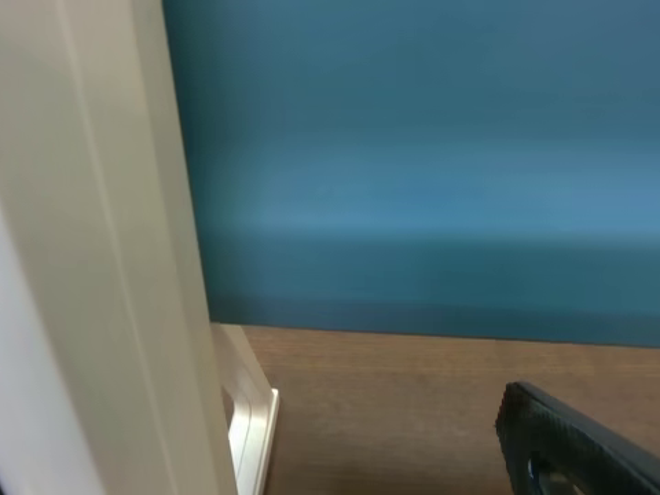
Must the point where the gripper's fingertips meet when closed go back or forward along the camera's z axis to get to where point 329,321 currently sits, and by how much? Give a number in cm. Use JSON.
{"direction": "back", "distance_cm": 2.0}

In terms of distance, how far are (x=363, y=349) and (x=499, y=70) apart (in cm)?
28.0

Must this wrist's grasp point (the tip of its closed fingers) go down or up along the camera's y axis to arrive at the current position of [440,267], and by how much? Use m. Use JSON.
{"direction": "up", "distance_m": 0.028}

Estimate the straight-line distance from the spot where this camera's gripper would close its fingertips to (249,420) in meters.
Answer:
0.190

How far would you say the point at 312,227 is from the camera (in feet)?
0.239

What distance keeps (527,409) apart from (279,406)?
232 millimetres

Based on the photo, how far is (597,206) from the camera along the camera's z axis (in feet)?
0.227

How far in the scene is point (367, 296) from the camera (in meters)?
0.076

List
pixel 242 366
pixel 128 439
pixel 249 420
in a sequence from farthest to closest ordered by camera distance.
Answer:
pixel 249 420
pixel 242 366
pixel 128 439

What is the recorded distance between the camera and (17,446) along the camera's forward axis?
0.057 m

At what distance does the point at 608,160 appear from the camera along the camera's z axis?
68mm

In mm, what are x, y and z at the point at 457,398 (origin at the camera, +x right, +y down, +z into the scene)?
(81, 97, 293)

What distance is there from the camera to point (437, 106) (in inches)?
2.63

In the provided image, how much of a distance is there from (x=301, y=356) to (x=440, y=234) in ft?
0.877

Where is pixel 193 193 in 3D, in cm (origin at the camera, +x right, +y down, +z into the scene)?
(-2.3, -0.9, 7.3)

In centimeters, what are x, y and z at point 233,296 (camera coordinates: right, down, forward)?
(-1.7, 0.9, 7.8)

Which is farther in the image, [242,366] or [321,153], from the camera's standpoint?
[242,366]

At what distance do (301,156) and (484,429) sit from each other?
259 mm

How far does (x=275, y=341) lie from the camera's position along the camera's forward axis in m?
0.335

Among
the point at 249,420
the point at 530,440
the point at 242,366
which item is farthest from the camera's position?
the point at 249,420

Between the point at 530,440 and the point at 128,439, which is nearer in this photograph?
the point at 128,439

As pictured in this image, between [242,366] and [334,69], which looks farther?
[242,366]

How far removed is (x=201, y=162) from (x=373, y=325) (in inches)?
1.56

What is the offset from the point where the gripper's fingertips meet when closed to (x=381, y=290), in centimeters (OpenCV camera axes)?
(1.4, -2.4, -2.4)

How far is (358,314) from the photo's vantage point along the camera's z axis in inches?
3.05

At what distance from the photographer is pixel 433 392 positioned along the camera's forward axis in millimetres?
297
